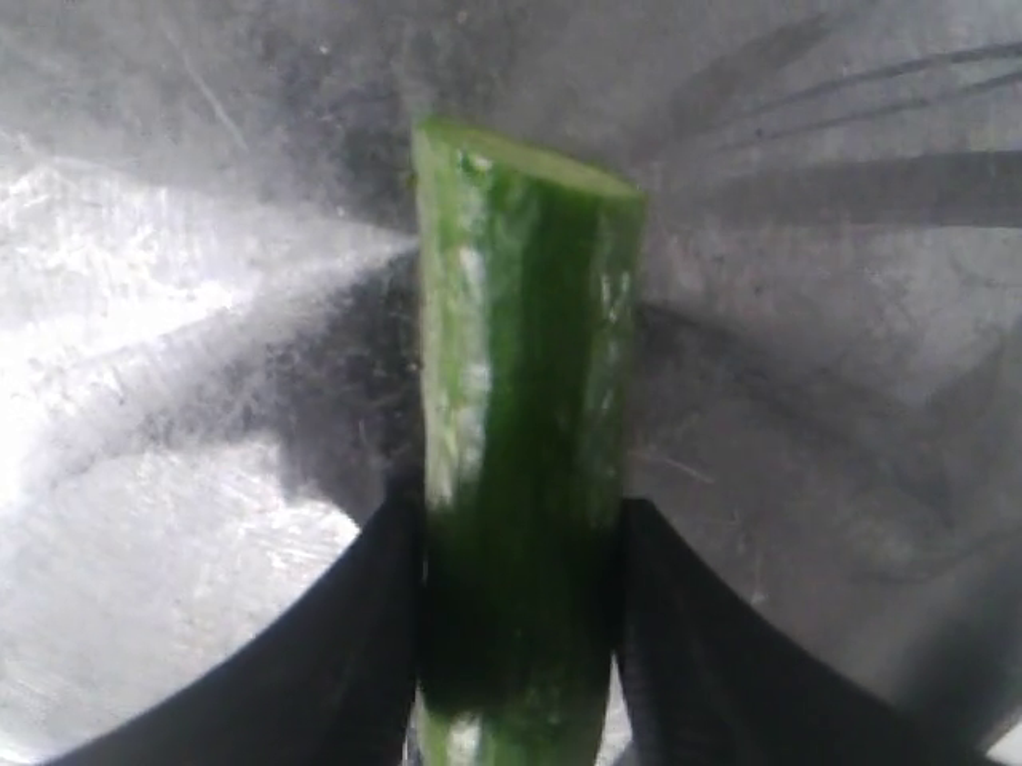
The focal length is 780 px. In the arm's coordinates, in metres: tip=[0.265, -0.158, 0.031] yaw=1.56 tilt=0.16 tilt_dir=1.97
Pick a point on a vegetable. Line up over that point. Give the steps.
Vegetable: at (530, 230)
Where the gripper would land: (518, 557)
Error right in the image ≈ -0.002 m
Error up in the image ≈ 0.052 m
Image right, in the arm's axes = (cos(yaw), sin(yaw)) = (cos(1.56), sin(1.56)) = (0.011, 1.000)
Image up, in the arm's axes = (-sin(yaw), cos(yaw)) = (-1.000, 0.011)
Move = error right * image right + error up * image up = -0.002 * (0.011, 1.000) + 0.052 * (-1.000, 0.011) = (-0.052, -0.001) m
Target = tip + move = (0.265, -0.158) + (-0.052, -0.001) = (0.213, -0.159) m
Distance to move = sqrt((-0.052)^2 + (-0.001)^2) = 0.052 m
Lined up to begin with (within 0.02 m)? 0.052 >= 0.02, so no
